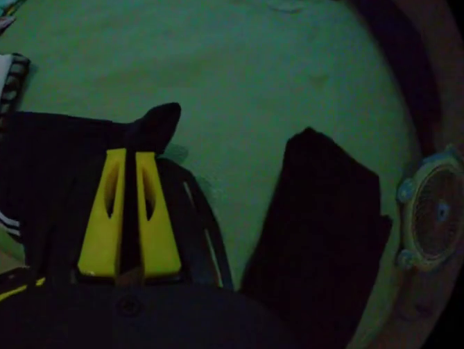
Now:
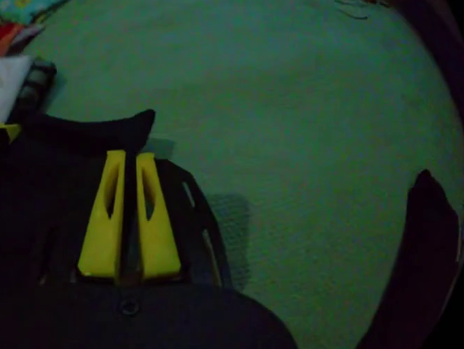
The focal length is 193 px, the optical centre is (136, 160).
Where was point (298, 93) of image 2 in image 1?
[198, 74]
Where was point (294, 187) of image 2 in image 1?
[184, 133]
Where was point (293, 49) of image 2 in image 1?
[205, 41]
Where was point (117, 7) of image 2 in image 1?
[77, 4]
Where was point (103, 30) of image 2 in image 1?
[65, 27]
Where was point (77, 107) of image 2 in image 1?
[47, 90]
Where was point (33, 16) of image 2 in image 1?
[4, 9]
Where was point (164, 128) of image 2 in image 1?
[104, 101]
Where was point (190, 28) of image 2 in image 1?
[130, 27]
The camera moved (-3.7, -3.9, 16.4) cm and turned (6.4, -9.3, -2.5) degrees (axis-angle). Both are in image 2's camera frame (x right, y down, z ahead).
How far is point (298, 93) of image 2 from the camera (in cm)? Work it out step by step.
Same point in image 1: (198, 74)
Lens distortion: too large to triangulate
Depth ≈ 22.6 cm
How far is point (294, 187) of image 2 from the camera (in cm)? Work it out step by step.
Same point in image 1: (184, 133)
Lens distortion: too large to triangulate
Depth ≈ 18.6 cm
